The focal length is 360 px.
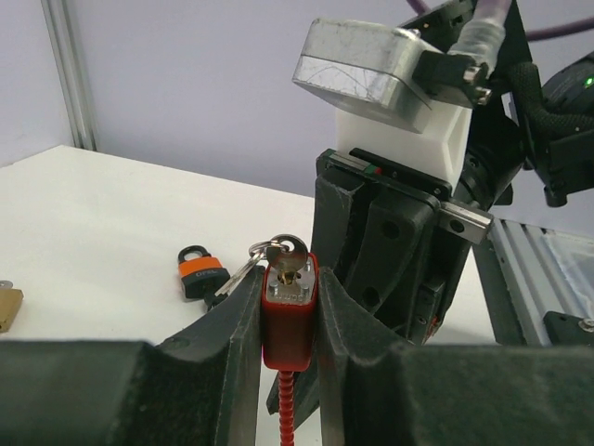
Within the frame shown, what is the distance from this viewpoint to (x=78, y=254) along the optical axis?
39.5 centimetres

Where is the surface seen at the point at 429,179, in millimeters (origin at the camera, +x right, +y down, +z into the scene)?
(52, -19, 145)

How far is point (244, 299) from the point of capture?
0.11 m

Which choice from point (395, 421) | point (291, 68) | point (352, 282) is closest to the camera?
point (395, 421)

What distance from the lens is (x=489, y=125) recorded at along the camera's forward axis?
205 mm

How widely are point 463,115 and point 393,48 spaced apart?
0.04m

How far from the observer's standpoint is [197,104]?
1.958 feet

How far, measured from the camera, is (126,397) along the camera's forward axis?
0.113 feet

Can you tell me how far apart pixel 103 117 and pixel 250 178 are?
29.6cm

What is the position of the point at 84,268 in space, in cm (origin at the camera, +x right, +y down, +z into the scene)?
(-22.6, 4.2, 37.7)

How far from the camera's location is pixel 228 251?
42.8 centimetres

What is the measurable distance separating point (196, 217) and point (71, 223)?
151 mm

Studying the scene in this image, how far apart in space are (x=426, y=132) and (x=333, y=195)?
4.5 cm

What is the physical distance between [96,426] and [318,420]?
267 millimetres

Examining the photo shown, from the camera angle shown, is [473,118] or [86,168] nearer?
[473,118]

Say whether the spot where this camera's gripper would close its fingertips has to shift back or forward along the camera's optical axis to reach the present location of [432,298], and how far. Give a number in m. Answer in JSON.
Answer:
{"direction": "forward", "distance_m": 0.018}

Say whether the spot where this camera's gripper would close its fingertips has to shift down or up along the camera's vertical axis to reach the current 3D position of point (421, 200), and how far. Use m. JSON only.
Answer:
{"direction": "up", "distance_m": 0.029}

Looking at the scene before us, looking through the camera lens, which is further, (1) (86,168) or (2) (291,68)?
(1) (86,168)

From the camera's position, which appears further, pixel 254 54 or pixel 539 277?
pixel 254 54

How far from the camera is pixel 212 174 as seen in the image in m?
0.65

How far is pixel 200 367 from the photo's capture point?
47 mm

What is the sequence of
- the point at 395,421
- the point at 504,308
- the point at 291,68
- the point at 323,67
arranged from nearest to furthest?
the point at 395,421
the point at 323,67
the point at 504,308
the point at 291,68

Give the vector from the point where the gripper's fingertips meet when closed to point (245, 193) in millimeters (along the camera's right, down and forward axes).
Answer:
(-79, -71, 406)

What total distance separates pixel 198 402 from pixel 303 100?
1.783ft

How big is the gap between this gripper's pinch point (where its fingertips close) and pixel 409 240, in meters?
0.05

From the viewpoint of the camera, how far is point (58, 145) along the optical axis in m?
0.64

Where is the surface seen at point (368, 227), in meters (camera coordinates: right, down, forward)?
(0.028, 0.000, 0.147)
